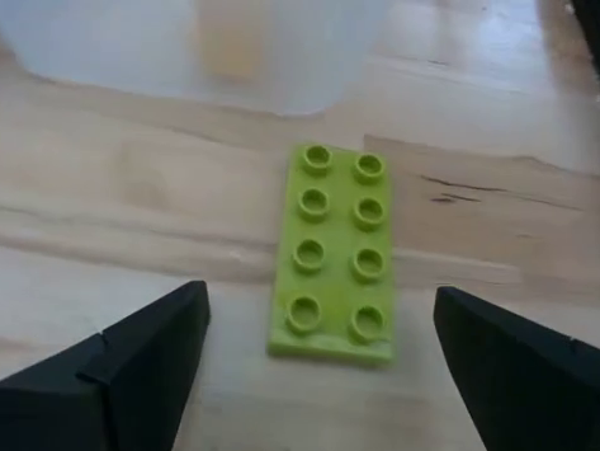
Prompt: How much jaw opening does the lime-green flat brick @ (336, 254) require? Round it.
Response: 3 cm

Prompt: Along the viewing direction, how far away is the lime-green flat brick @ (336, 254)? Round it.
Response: 12 cm

